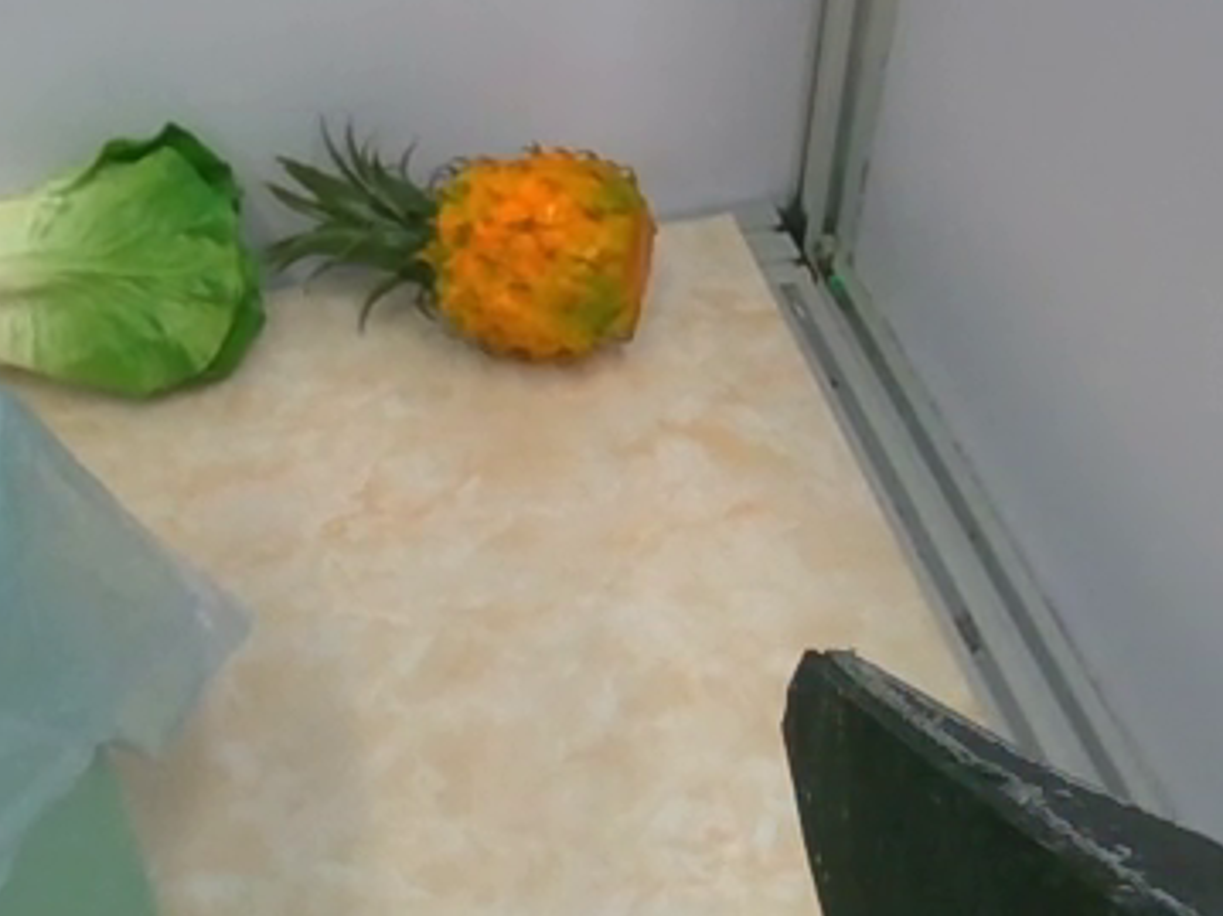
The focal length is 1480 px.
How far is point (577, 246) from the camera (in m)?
0.67
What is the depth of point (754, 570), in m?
0.64
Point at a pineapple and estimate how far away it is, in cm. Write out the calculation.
Location: (509, 236)
Edges: (455, 331), (466, 161)
Size in the image = sqrt((466 - 455)^2 + (331 - 161)^2) = 170 px
Physical size: about 8.1 cm
Distance from the camera = focal length * physical size / size in the image = 1480 * 8.1 / 170 = 70.5 cm
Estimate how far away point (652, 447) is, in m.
0.70
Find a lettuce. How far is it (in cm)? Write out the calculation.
Location: (90, 280)
Edges: (50, 182), (116, 393)
Size in the image = sqrt((116 - 50)^2 + (393 - 182)^2) = 221 px
Physical size: about 10.8 cm
Distance from the camera = focal length * physical size / size in the image = 1480 * 10.8 / 221 = 72.3 cm
